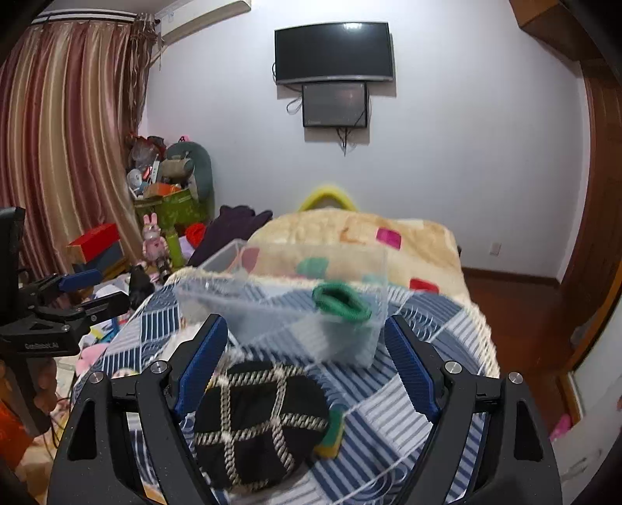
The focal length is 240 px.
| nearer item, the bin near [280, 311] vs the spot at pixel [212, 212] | The bin near [280, 311] |
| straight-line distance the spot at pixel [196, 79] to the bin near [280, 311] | 1.99 meters |
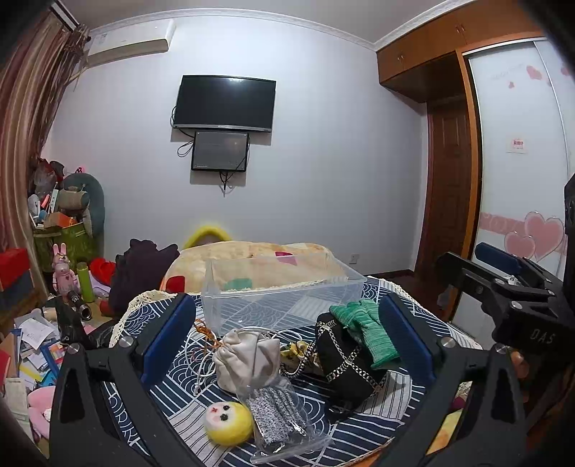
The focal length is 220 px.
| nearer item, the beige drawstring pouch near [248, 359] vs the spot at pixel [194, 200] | The beige drawstring pouch near [248, 359] |
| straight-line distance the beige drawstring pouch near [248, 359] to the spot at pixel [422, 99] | 2.73 meters |
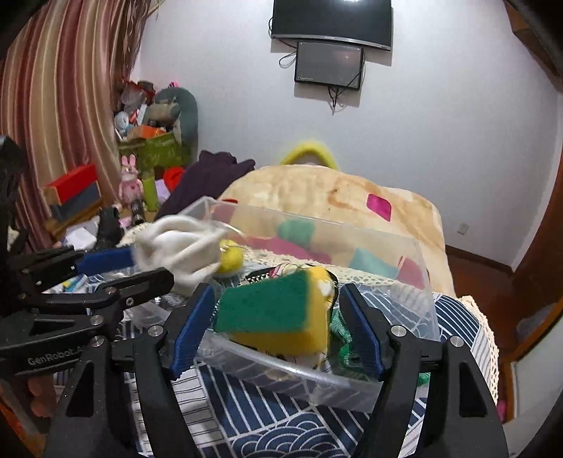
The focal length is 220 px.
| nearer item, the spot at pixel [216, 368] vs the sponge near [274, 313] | The sponge near [274, 313] |
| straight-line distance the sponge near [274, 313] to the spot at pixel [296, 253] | 0.15 meters |
